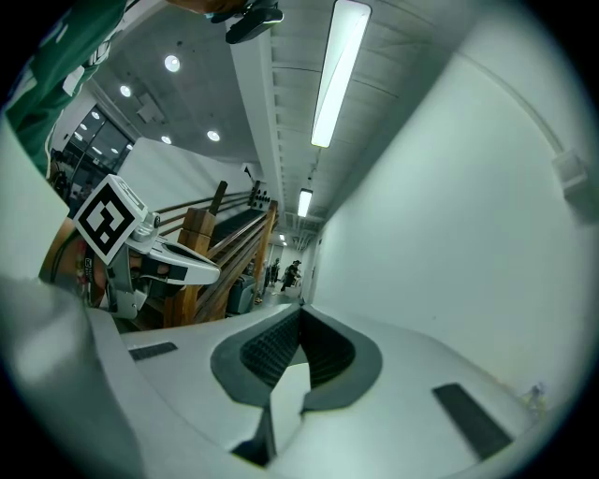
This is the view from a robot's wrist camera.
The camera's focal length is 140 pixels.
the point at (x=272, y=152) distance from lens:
162 centimetres
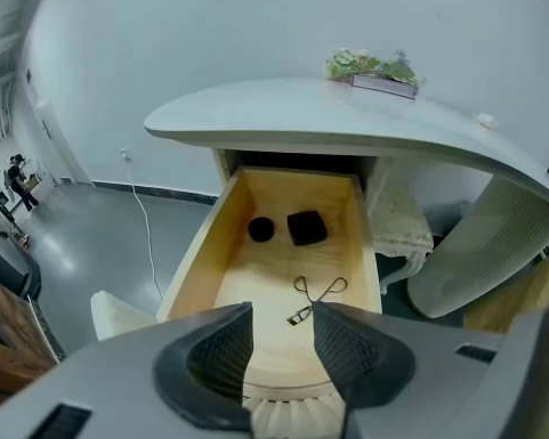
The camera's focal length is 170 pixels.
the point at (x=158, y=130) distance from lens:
14 centimetres
